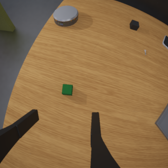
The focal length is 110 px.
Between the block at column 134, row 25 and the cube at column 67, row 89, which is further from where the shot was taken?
the block
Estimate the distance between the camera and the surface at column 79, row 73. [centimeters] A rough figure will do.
30cm
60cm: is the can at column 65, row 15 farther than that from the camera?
nope
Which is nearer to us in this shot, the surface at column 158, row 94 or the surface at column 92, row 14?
the surface at column 158, row 94
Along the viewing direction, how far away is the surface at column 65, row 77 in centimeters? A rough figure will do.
29cm
